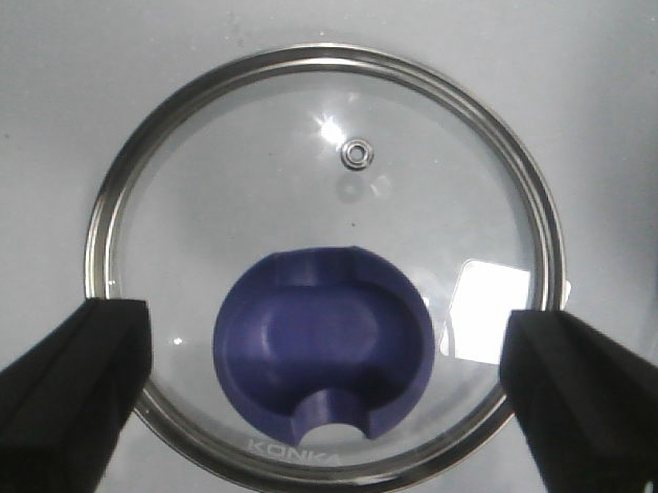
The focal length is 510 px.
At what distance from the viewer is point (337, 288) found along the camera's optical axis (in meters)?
0.15

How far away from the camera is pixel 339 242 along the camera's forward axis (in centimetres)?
19.5

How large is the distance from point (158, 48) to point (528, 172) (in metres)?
0.14

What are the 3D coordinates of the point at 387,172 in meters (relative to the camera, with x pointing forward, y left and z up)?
(0.188, -0.022, 0.027)

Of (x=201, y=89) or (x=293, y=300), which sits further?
(x=201, y=89)

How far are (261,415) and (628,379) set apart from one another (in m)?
0.10

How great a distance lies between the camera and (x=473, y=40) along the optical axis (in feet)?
0.58

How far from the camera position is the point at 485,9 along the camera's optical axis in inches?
6.87

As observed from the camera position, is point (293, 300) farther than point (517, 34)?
No

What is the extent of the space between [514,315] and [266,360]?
75 mm

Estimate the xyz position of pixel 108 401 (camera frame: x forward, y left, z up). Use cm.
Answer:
(8.4, 3.5, -2.5)

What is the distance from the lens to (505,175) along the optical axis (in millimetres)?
189

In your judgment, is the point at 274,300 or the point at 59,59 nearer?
the point at 274,300

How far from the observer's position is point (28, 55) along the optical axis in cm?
17.9

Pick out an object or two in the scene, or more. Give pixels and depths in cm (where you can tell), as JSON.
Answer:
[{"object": "glass lid", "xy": [411, 213]}, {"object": "blue knob", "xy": [321, 355], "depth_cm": 15.1}]

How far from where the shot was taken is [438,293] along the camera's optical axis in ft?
0.66

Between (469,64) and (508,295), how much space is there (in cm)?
8.8

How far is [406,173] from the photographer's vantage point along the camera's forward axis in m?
0.19
